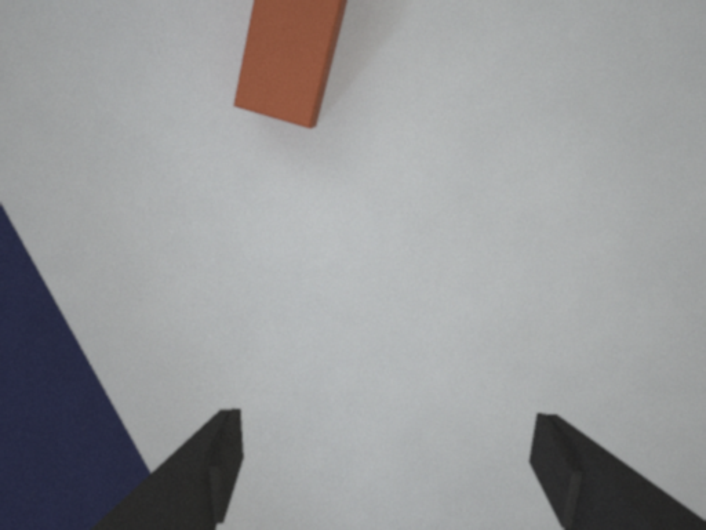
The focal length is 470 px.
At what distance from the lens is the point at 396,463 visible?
364 millimetres

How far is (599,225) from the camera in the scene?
0.305 metres

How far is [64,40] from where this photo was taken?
0.273 m

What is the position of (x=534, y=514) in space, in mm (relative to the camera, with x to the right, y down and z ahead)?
(145, 199, 379)

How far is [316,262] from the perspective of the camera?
314 millimetres

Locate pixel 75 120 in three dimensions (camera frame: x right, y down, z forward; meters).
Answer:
(-0.168, -0.087, 0.287)

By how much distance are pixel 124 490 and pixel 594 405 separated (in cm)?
72.3

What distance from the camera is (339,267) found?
12.40 inches

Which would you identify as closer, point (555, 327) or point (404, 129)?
point (404, 129)

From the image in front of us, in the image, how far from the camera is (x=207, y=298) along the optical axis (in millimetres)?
323

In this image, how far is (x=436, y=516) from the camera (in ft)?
1.248

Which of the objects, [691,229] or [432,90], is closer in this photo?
[432,90]

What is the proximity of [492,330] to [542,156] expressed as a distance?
12.0 centimetres

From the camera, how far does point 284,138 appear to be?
28.9 cm

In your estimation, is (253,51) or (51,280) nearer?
(253,51)

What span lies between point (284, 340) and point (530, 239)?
0.587 feet

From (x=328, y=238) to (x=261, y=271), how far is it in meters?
0.051

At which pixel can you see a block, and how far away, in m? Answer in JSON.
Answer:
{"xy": [288, 58], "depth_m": 0.238}
